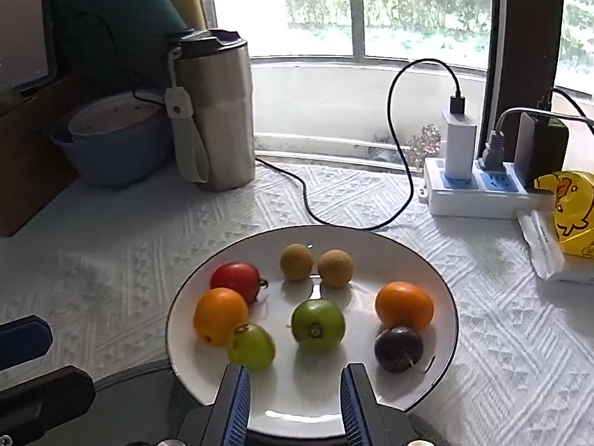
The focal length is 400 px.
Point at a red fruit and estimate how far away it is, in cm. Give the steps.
Position in the image: (234, 279)
Opposite edges: (215, 269), (259, 288)
Span in pixels = √((259 - 215)² + (288 - 269)²) = 48 px
Real span ≈ 3.2 cm
Distance from the camera = focal length · real span / span in pixels = 400 · 3.2 / 48 = 26.7 cm
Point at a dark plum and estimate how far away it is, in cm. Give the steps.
Position in the image: (398, 347)
Opposite edges: (377, 360), (421, 338)
Span in pixels = √((421 - 377)² + (360 - 338)²) = 49 px
Real span ≈ 2.8 cm
Distance from the camera = focal length · real span / span in pixels = 400 · 2.8 / 49 = 22.9 cm
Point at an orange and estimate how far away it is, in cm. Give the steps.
Position in the image: (221, 314)
Opposite edges: (197, 338), (238, 294)
Span in pixels = √((238 - 197)² + (338 - 294)²) = 60 px
Real span ≈ 3.8 cm
Distance from the camera = focal length · real span / span in pixels = 400 · 3.8 / 60 = 25.3 cm
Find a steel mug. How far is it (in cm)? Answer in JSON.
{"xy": [212, 107], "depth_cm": 34.4}
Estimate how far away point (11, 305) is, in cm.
30.1
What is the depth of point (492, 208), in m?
0.333
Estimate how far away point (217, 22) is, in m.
1.727
